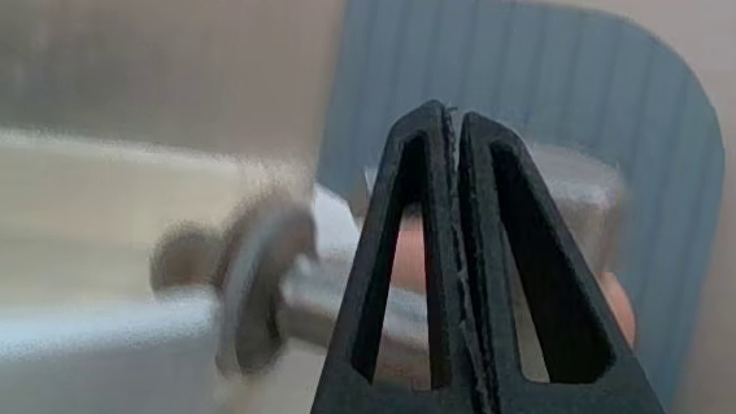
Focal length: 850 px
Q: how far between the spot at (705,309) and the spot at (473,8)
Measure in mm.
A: It comes to 452 millimetres.
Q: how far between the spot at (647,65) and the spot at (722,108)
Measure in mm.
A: It comes to 98 millimetres.
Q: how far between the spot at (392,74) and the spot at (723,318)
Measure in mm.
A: It comes to 491 millimetres.
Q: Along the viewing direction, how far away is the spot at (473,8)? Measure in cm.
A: About 100.9 centimetres.
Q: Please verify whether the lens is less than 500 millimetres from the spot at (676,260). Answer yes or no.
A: No
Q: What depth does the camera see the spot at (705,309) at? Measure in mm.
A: 1008 millimetres.
